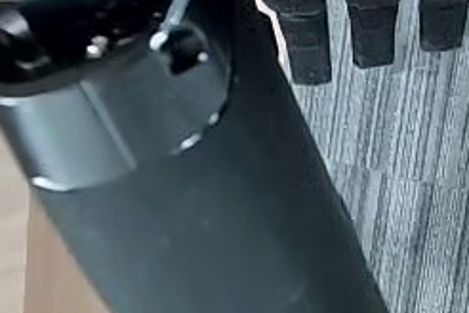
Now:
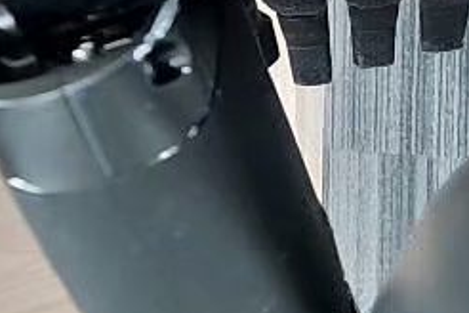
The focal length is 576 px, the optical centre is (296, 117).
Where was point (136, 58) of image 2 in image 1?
moved
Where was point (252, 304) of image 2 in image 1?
moved
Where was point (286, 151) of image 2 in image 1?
on the gripper
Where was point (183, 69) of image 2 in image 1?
moved
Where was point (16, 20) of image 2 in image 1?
on the gripper
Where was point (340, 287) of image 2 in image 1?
on the gripper
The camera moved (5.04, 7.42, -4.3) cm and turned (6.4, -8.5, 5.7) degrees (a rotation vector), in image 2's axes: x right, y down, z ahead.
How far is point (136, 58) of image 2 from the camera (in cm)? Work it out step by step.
Match in image 1: it moved, so can't triangulate
Depth by eye ~ 5.3 cm
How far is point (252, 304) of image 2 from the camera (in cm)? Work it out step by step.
Match in image 1: it moved, so can't triangulate
Depth by eye ~ 6.4 cm
